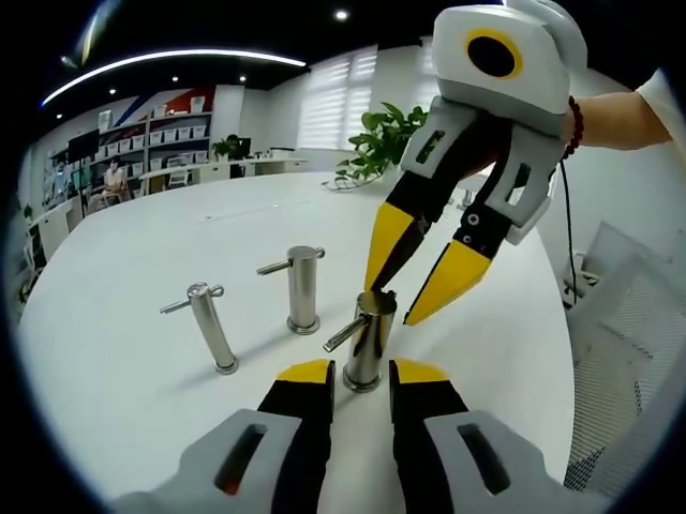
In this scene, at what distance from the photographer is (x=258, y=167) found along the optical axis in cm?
350.6

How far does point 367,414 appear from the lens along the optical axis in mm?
110

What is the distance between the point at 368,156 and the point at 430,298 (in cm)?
76.2

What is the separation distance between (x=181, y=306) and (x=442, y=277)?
13.0cm

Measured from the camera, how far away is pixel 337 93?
9.953 feet

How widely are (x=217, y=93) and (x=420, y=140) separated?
19.238 feet

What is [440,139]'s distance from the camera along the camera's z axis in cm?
10.8

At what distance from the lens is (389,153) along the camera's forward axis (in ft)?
2.38

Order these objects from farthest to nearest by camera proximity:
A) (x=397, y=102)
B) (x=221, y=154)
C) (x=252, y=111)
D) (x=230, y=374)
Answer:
1. (x=252, y=111)
2. (x=221, y=154)
3. (x=397, y=102)
4. (x=230, y=374)

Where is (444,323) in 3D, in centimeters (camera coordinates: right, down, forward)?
(8.0, 5.8, 19.3)

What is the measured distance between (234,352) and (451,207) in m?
0.81

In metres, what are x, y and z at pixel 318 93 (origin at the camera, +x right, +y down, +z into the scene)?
(-0.714, -3.092, 3.309)

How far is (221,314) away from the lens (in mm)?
166

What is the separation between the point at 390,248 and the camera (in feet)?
0.36

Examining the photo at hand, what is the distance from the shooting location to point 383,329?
0.10 meters

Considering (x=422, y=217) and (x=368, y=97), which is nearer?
(x=422, y=217)

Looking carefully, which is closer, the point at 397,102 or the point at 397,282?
the point at 397,282

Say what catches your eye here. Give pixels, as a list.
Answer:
- cotter pin (340, 337)
